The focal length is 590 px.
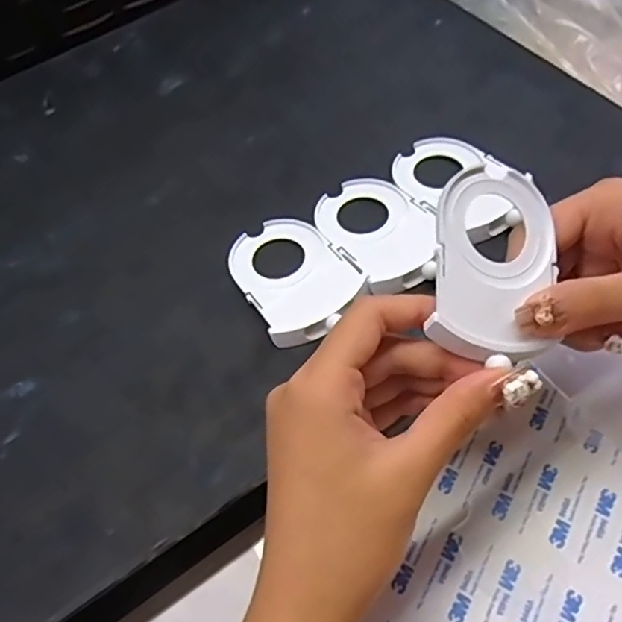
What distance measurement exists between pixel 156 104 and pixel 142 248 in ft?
0.417

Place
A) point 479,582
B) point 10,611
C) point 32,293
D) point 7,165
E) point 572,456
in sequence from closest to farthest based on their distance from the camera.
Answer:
point 10,611 → point 479,582 → point 572,456 → point 32,293 → point 7,165

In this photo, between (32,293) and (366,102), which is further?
(366,102)

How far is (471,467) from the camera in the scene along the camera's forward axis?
0.963 feet

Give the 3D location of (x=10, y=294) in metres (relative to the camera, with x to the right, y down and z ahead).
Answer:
(-0.167, -0.009, 0.325)

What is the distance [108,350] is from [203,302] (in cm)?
5.4

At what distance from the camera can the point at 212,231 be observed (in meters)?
0.335

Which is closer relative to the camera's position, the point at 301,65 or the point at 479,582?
the point at 479,582

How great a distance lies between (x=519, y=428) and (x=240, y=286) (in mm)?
163

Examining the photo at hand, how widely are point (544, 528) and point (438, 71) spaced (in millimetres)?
287

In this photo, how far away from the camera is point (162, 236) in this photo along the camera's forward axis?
1.102 ft

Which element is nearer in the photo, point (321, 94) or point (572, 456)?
point (572, 456)

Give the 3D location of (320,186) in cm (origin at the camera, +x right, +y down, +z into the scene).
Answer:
(0.6, -7.3, 34.5)

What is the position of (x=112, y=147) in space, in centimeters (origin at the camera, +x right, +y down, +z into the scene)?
(-12.9, -10.7, 38.1)

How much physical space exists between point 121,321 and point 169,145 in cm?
13.3

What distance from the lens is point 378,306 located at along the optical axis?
0.742ft

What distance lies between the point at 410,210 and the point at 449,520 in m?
0.164

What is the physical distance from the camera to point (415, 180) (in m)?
0.342

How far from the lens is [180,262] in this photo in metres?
0.323

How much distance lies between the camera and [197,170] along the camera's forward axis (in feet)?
1.196

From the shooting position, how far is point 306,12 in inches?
17.50

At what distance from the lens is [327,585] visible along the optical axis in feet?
0.647

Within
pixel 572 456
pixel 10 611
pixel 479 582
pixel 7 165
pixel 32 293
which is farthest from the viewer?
pixel 7 165
